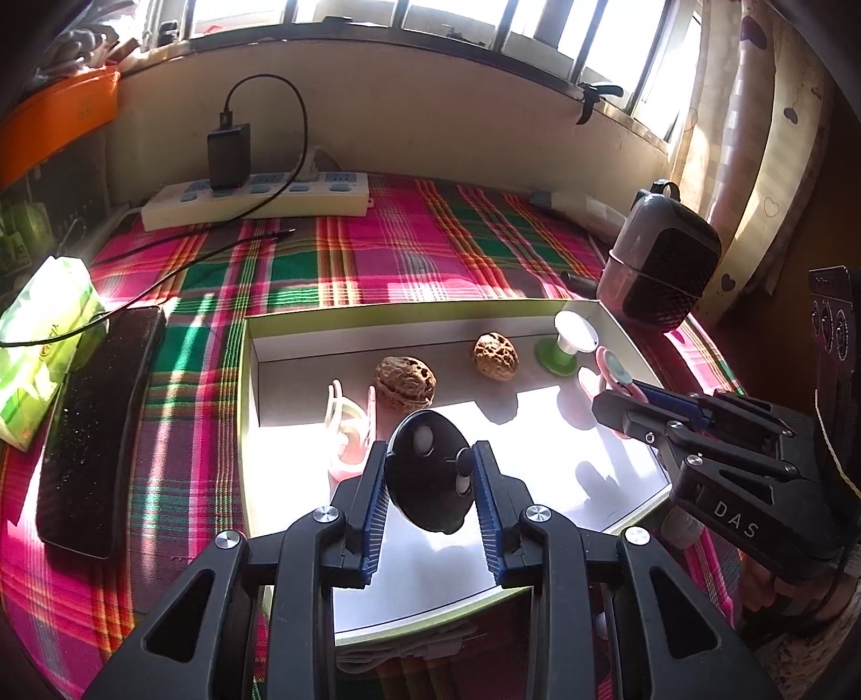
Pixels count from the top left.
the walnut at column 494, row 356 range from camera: 7.2 in
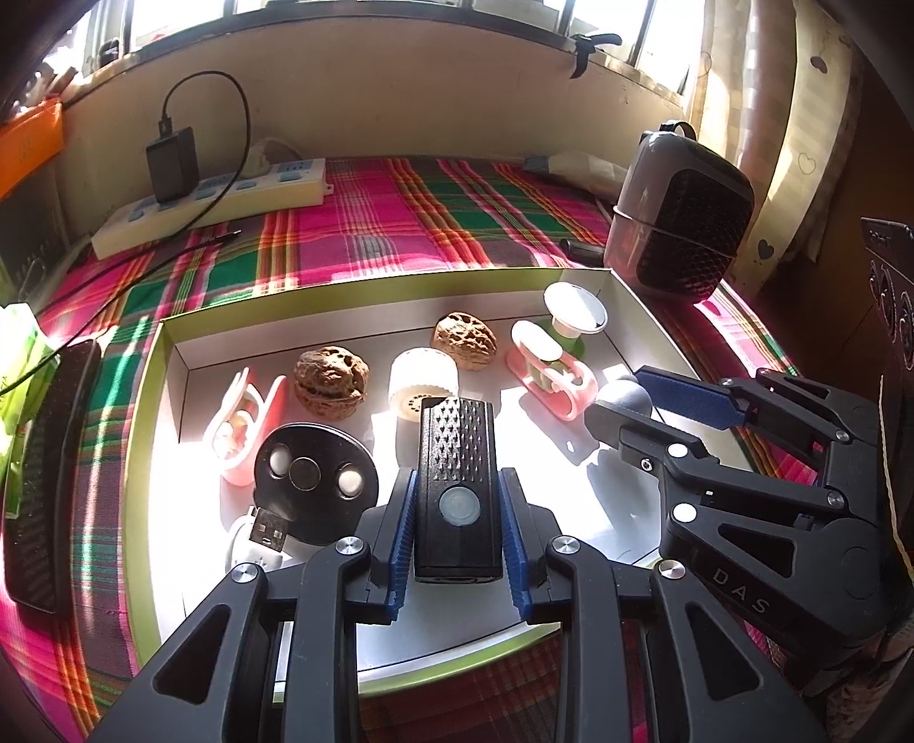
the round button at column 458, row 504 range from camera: 4.1 in
